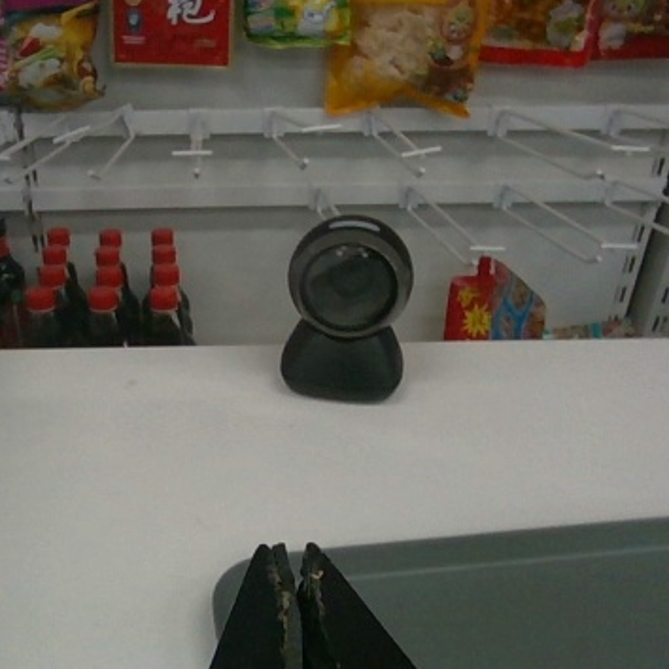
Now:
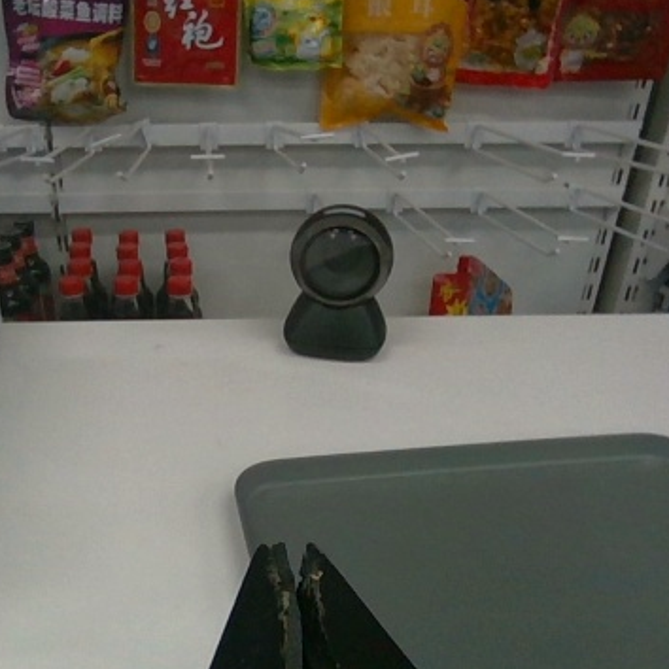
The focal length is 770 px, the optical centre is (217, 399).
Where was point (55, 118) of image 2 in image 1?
[25, 104]
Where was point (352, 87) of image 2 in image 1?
[362, 67]
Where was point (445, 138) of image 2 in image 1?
[466, 125]
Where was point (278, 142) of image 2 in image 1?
[277, 130]
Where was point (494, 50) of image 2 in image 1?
[524, 23]
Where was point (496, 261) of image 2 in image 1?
[522, 265]
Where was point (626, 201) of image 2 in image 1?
[667, 194]
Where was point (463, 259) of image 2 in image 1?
[484, 260]
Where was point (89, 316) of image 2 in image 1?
[58, 338]
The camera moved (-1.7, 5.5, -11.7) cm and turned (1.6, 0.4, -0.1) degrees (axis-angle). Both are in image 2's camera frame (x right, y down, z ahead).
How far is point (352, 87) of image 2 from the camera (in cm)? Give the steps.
In image 1: (362, 67)
Lens distortion: small
Without the rotation = (362, 67) rotated by (-1.6, -0.4, 0.1) degrees = (355, 93)
Shift in y = 93 - 87 = 6 px, too small to triangulate
Estimated depth ≈ 106.5 cm
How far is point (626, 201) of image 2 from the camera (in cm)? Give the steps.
In image 1: (667, 194)
Lens distortion: small
Without the rotation = (667, 194) rotated by (-1.6, -0.4, 0.1) degrees = (657, 218)
Shift in x = 657 - 626 = 31 px
Pixels from centre = 657 - 217 = 440 px
Depth = (focal length × move right - pixels from centre × move ahead) / shift = (770 × (-1.7) - 440 × (-11.7)) / 31 = (-1309 - (-5148)) / 31 = 3839 / 31 = 123.8 cm
